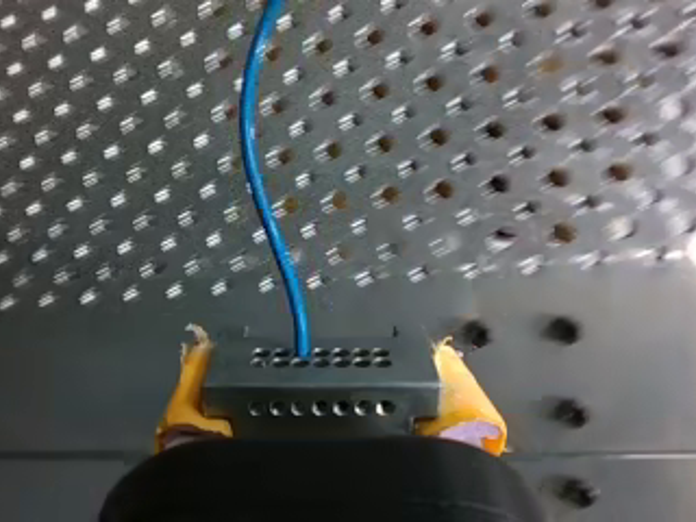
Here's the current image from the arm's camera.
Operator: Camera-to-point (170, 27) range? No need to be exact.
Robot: 0.26 m.
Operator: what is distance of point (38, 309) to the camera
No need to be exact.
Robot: 0.28 m.
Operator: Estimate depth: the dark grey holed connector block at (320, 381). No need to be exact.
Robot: 0.11 m.
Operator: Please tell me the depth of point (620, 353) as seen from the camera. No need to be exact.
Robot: 0.24 m.
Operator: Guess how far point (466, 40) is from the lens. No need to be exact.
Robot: 0.24 m.
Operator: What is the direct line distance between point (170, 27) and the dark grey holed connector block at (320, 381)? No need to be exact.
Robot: 0.20 m.
